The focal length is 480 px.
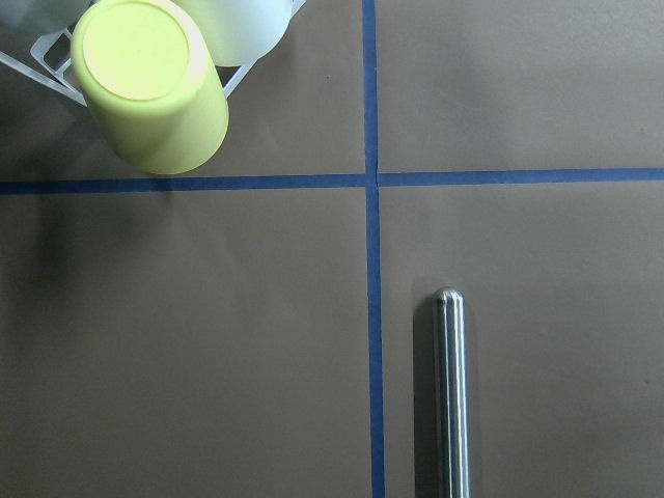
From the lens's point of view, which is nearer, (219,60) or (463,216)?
(219,60)

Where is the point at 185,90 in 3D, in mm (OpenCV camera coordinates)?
(-64, -70, 210)

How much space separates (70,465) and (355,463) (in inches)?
8.48

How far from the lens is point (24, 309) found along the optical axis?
1.183 feet

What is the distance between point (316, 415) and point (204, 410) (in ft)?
0.28

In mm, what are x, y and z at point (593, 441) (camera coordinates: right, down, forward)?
(199, 144, 365)

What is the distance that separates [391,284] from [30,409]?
28.8 cm

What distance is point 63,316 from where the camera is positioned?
36.1 centimetres

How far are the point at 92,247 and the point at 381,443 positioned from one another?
0.26m

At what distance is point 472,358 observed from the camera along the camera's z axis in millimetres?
364

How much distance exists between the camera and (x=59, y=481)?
14.28 inches

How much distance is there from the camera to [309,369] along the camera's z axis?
36.3cm

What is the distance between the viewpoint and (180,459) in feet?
1.19

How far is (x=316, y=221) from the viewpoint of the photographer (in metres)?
0.36

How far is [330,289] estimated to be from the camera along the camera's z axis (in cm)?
36.3

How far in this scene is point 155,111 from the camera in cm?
20.9

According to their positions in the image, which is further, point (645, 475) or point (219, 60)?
point (645, 475)

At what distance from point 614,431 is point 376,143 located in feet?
0.93

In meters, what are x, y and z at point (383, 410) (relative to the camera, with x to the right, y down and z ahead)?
(0.038, 0.120, 0.364)

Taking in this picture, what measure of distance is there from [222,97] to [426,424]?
27.2cm
